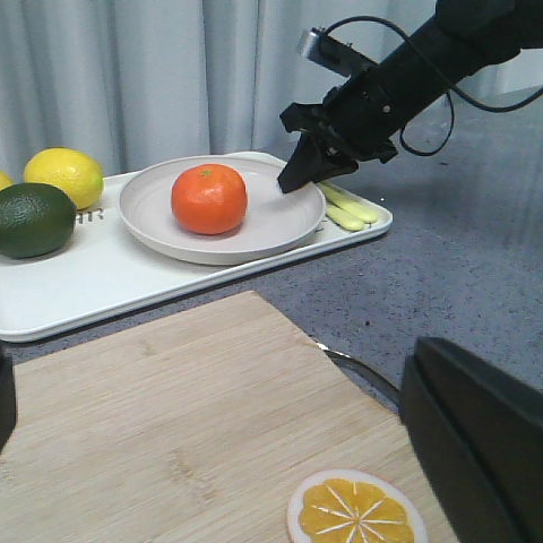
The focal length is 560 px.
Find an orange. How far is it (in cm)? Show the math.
Location: (209, 200)
Endpoints: (171, 199), (247, 199)
Size in pixels = 247 - 171 = 76 px
True size ≈ 6.8 cm
Depth = focal length × true size / size in pixels = 560 × 6.8 / 76 = 50.1 cm
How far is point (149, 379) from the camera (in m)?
0.33
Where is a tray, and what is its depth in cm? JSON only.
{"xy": [104, 276], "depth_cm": 45.4}
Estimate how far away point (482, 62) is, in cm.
45.3
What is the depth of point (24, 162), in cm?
63.9
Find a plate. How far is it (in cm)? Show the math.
Location: (279, 221)
Endpoints: (119, 209), (325, 209)
Size in pixels = 325 - 119 = 206 px
True size ≈ 19.3 cm
Depth = focal length × true size / size in pixels = 560 × 19.3 / 206 = 52.5 cm
